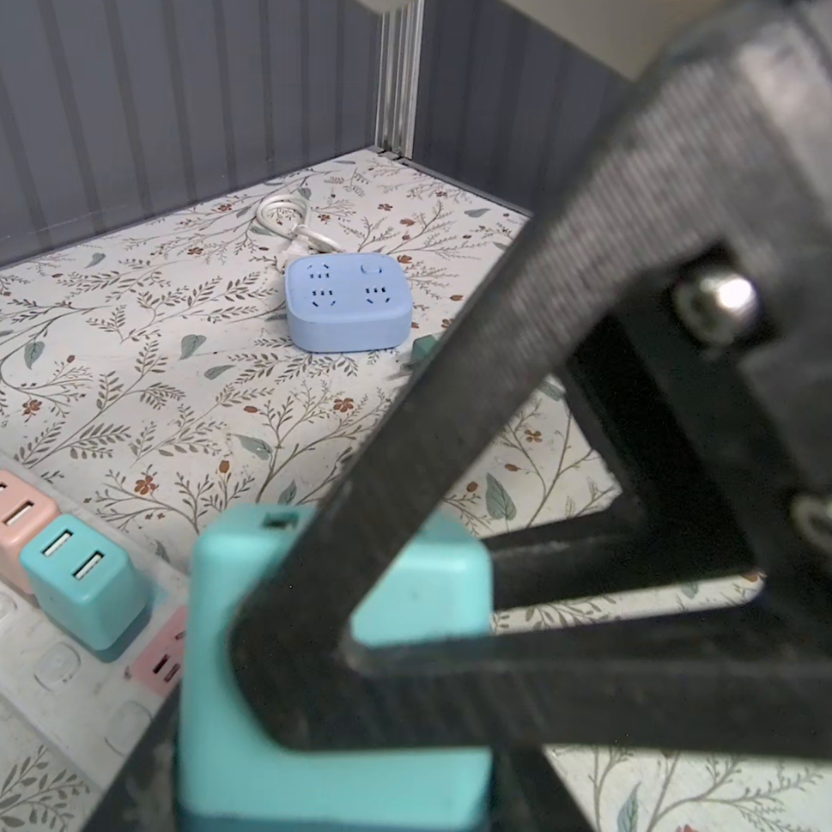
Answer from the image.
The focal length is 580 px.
**Sorting objects by depth in ascending order, with depth measured from the camera, which comes first, the white power strip or the blue socket block seen at (345, 290)?**
The white power strip

**Which way, right or left, would the white power strip travel in the picture if someone kicked it straight away from the blue socket block seen at (345, 290)?**
Left

**Does nudging the white power strip on its left side, as the camera sees it, move it closer or farther, relative to the blue socket block seen at (345, 290)?**
Closer

**Turn the image upside down: which of the blue socket block seen at (345, 290) or the white power strip would now appear lower?**
The blue socket block

